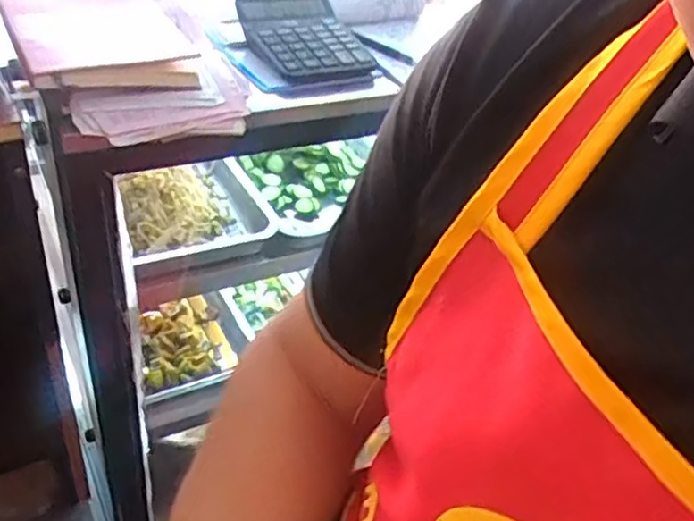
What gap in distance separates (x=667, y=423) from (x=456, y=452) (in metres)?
0.081

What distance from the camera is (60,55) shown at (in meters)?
0.820

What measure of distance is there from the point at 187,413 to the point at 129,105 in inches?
22.49

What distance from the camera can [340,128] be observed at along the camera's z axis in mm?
719

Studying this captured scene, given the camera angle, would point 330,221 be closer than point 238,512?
No

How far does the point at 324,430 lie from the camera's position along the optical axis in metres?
0.409

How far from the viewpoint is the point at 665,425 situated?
0.195 metres

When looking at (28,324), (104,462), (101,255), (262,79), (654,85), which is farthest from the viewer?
(104,462)

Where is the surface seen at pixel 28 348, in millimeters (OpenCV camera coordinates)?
(-435, 121, 904)

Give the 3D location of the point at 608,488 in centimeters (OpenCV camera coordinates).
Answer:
(8.0, 6.9, 20.5)

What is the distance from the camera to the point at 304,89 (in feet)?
2.247

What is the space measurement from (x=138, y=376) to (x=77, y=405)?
18.9cm

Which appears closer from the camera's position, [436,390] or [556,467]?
[556,467]

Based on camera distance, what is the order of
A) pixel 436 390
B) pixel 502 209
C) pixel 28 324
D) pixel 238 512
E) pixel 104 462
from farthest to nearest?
pixel 104 462 > pixel 28 324 > pixel 238 512 > pixel 436 390 > pixel 502 209

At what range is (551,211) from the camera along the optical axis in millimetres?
235

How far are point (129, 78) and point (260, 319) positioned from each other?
25.35 inches

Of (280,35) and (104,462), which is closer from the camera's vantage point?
(280,35)

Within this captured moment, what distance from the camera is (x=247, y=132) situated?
636mm

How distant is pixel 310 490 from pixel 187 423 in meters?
0.662

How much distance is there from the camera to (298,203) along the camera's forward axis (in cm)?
97.6

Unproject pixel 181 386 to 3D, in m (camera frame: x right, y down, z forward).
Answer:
(-0.248, 0.189, 0.999)

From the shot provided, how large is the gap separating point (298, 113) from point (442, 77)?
401 mm

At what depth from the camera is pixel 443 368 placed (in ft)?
0.889
